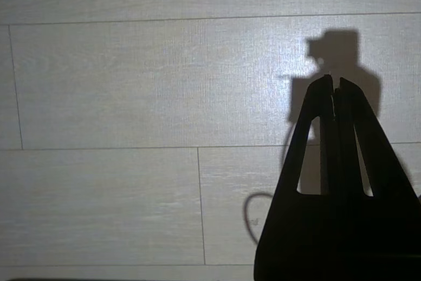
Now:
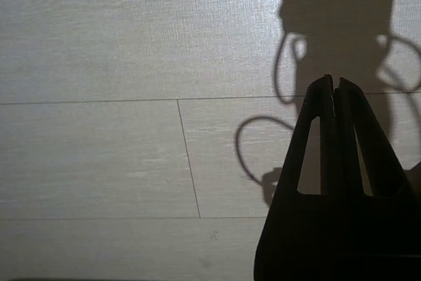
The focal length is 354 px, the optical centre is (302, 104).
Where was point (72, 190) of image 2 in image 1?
[90, 233]
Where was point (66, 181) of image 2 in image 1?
[86, 225]
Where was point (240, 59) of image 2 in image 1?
[253, 113]
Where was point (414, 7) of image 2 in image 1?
[390, 73]
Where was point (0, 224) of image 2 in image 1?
[13, 271]
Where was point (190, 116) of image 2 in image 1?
[207, 162]
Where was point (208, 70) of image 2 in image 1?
[226, 121]
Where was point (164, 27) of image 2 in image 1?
[195, 86]
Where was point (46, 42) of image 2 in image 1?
[97, 97]
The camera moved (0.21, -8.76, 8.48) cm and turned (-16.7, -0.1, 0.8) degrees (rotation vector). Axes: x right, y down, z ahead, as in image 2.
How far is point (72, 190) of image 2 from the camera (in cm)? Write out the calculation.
In image 1: (90, 233)
Lens distortion: small
With the camera's turn undone = (90, 233) rotated by (16.7, 0.1, -0.8) degrees = (105, 127)
Parallax in y = 127 − 190 = -63 px
Pixels from centre = 127 − 104 = 23 px
Depth = (focal length × move down − pixels from centre × move ahead) ÷ parallax = (354 × (-8.76) − 23 × 8.48) ÷ (-63) = (-3101.04 − 195.04) ÷ (-63) = -3296.08 ÷ (-63) = 52.3 cm
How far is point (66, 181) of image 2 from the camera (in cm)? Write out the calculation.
In image 1: (86, 225)
Lens distortion: small
With the camera's turn undone = (86, 225) rotated by (16.7, 0.1, -0.8) degrees = (99, 120)
Parallax in y = 120 − 181 = -61 px
Pixels from centre = 120 − 104 = 16 px
Depth = (focal length × move down − pixels from centre × move ahead) ÷ parallax = (354 × (-8.76) − 16 × 8.48) ÷ (-61) = (-3101.04 − 135.68) ÷ (-61) = -3236.72 ÷ (-61) = 53.1 cm
